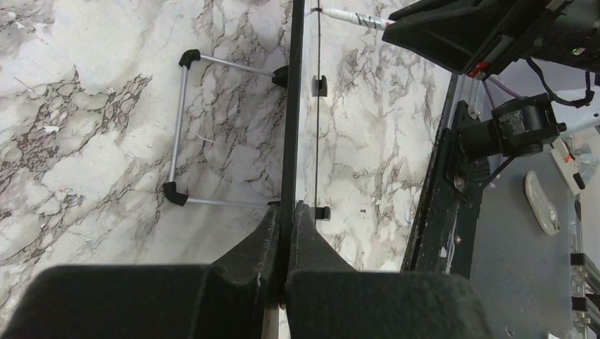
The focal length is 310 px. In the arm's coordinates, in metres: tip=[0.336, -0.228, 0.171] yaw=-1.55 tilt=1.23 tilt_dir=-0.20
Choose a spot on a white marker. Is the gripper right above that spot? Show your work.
White marker: at (376, 22)
Spot straight below the gripper: (202, 238)
Offset right in the image ≈ 0.106 m
Offset up in the image ≈ 0.188 m
Image right, in the arm's axes = (cos(yaw), sin(yaw)) = (cos(-1.55), sin(-1.55)) = (0.021, -1.000)
Image up, in the arm's axes = (-sin(yaw), cos(yaw)) = (1.000, 0.021)
Move = offset right · image right + offset up · image up = 0.106 · (0.021, -1.000) + 0.188 · (1.000, 0.021) = (0.190, -0.102) m
Goal = tip + move = (0.336, -0.228) + (0.190, -0.102) = (0.526, -0.330) m
Length of the move = √(0.190² + (-0.102)²) = 0.216 m
Lined up (within 0.02 m)? 0.216 ≥ 0.02, so no
